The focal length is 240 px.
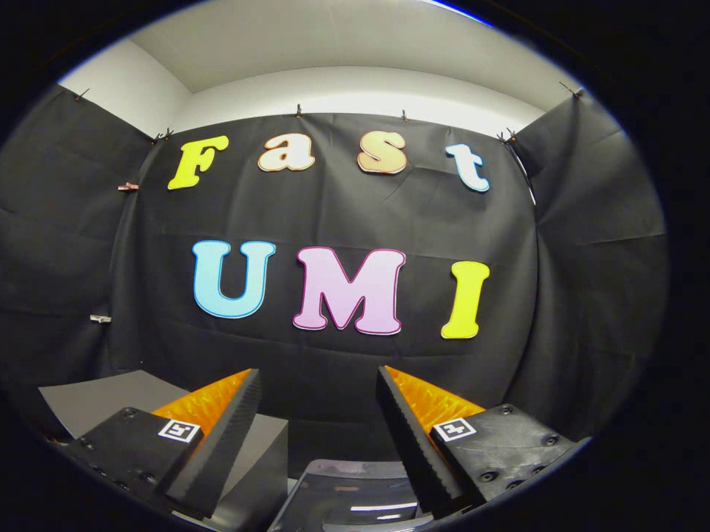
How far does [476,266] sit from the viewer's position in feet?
2.505

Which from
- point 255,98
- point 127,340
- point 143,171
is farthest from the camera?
point 255,98

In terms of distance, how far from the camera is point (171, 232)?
30.22 inches

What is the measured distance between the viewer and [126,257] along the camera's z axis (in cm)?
71.0

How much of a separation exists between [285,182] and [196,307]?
0.641m

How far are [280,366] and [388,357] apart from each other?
0.367 metres

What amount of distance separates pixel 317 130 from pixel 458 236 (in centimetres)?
75.1

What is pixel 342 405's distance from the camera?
0.700m

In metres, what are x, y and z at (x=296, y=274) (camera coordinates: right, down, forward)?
(-0.189, 0.032, 0.763)

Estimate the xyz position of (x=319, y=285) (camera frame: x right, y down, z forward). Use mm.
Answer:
(-114, 72, 757)

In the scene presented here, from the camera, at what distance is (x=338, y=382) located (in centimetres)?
71.4

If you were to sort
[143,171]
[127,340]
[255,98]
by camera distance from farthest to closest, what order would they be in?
[255,98] > [143,171] > [127,340]

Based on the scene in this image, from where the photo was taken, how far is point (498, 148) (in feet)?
2.832

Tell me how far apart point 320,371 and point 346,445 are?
16.47 inches

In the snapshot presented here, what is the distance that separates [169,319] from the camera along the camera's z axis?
72.4cm

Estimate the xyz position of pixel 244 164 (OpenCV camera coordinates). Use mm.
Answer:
(-438, -488, 819)

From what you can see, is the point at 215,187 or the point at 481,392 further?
the point at 215,187

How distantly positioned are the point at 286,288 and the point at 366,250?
0.979ft

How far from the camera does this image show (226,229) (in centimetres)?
77.9

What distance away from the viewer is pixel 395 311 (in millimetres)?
744

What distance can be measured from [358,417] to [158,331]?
0.905 m

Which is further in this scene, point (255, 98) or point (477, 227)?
point (255, 98)
